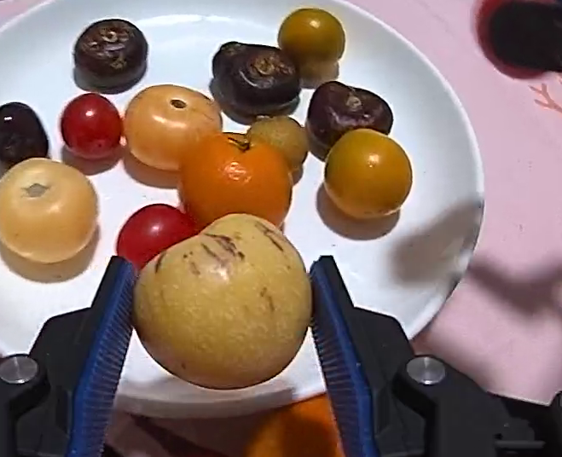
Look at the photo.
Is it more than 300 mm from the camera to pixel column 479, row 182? no
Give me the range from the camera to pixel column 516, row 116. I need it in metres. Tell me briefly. The camera sees pixel column 516, row 116 at a depth of 0.298 m.
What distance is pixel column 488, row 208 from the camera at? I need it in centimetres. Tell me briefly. From where the picture was taken, pixel column 488, row 208 is about 25.6 cm away.
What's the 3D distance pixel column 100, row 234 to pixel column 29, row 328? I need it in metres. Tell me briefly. Taking depth into account, pixel column 100, row 234 and pixel column 29, row 328 are 0.057 m apart.
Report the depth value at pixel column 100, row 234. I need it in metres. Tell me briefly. The depth of pixel column 100, row 234 is 0.213 m.
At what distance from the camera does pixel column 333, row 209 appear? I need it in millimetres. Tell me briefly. In this image, the depth of pixel column 333, row 209 is roughly 236 mm.
